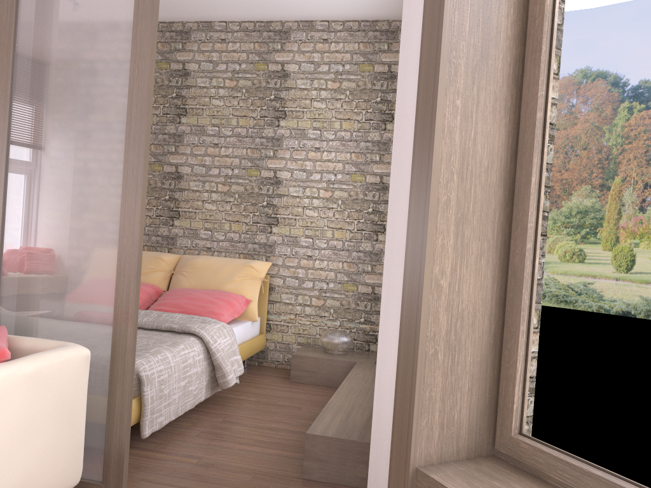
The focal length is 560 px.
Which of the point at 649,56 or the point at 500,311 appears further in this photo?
the point at 500,311

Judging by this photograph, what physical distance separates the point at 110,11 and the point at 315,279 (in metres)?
3.15

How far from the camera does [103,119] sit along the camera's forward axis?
2.50 m

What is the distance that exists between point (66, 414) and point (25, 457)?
0.23m

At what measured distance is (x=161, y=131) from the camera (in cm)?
552

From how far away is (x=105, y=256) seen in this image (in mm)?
2499

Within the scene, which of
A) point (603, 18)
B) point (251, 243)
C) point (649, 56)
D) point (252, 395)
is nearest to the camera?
point (649, 56)

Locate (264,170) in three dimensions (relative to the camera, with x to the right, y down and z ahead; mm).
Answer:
(-571, -691, 5304)

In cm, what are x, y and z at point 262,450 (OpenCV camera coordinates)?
(-36, 119, 325)

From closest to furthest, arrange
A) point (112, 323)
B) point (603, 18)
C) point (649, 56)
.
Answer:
point (649, 56) → point (603, 18) → point (112, 323)

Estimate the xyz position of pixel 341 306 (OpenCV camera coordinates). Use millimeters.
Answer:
(142, 573, 5154)

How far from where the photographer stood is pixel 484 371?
2104 millimetres

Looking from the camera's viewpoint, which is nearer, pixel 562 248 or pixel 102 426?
pixel 562 248

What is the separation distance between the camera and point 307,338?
17.1ft

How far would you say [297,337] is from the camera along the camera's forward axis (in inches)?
206

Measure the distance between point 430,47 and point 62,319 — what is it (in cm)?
195

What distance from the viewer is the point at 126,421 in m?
2.46

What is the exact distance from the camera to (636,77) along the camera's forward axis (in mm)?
1729

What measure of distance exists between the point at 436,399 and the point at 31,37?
236 centimetres

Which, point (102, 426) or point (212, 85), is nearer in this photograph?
point (102, 426)

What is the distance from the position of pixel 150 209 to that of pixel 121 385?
333 centimetres

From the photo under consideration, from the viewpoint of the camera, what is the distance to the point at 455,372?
80.3 inches

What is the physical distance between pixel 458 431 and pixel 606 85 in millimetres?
1289
